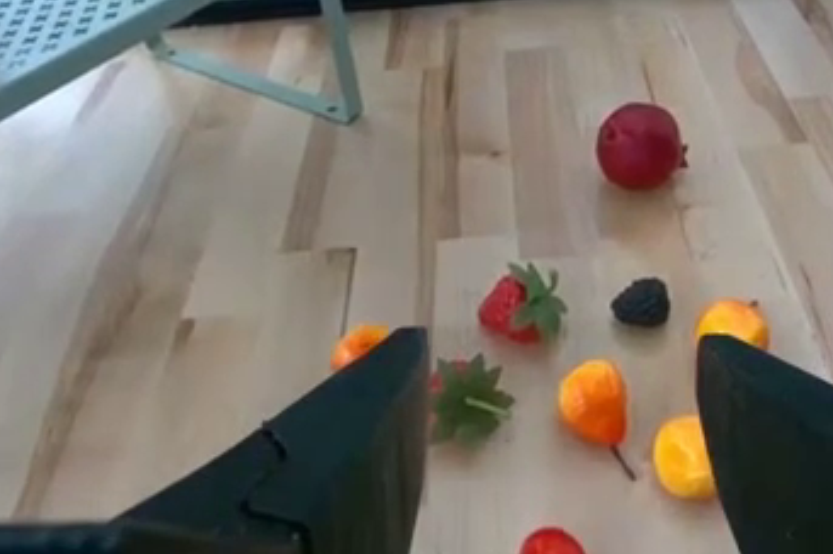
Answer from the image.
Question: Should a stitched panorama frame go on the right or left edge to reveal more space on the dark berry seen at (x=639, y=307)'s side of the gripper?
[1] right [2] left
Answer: [1]

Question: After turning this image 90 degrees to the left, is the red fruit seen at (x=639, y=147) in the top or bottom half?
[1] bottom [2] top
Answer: [2]

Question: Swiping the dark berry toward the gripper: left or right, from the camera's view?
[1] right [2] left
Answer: [2]

